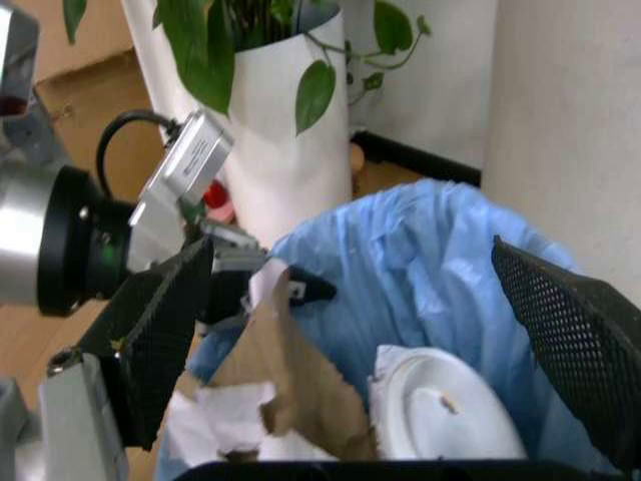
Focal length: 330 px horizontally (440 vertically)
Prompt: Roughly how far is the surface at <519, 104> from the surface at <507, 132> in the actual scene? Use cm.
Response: 3.0

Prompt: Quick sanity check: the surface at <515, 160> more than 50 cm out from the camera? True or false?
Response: false

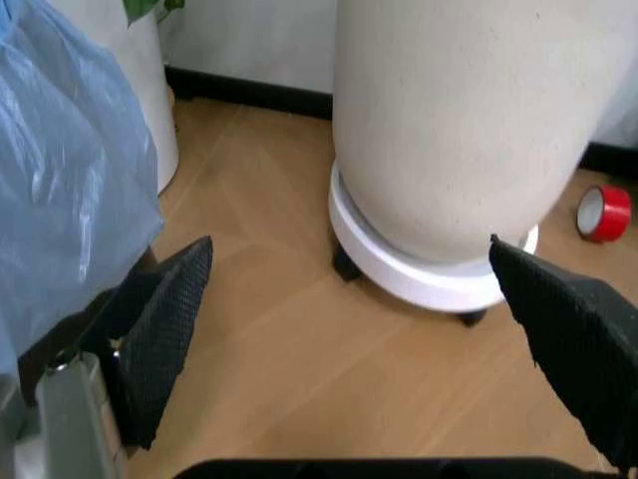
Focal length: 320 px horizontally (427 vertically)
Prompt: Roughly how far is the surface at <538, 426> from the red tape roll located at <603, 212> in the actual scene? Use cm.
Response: 40.5

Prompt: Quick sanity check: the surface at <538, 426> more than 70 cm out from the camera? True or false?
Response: false

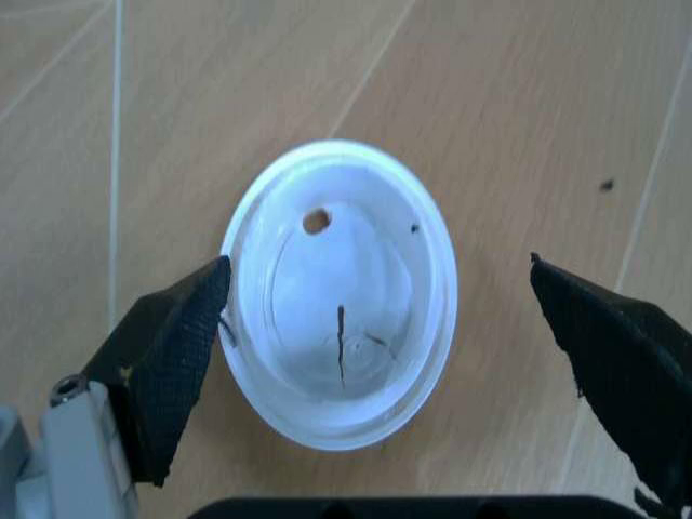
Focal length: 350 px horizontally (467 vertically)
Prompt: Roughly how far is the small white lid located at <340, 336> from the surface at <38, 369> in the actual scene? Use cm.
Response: 12.4

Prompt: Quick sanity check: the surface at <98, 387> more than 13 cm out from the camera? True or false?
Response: false

